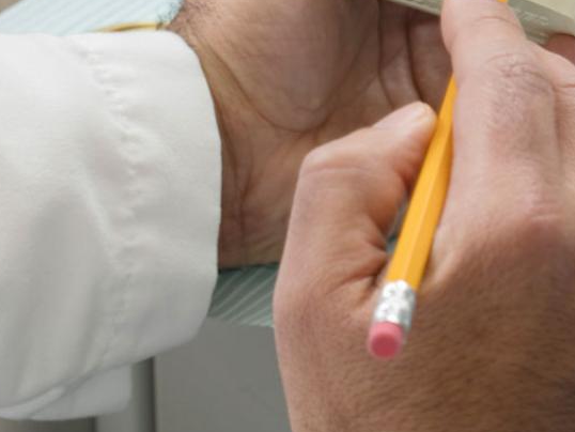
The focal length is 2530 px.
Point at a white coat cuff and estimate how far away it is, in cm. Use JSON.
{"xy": [152, 211], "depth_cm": 74.0}
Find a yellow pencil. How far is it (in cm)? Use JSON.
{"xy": [444, 152], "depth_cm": 63.1}
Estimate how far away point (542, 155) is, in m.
0.620
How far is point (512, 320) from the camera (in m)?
0.616
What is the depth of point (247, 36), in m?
0.769
